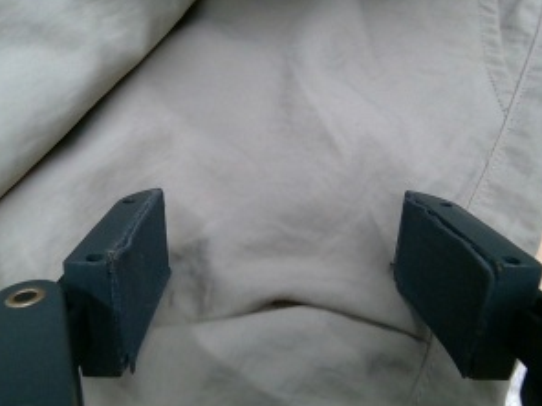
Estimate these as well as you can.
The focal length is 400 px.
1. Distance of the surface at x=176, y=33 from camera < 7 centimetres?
no
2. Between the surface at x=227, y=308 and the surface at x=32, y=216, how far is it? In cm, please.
Approximately 6 centimetres.
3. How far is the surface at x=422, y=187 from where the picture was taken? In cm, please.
That's 11 centimetres.
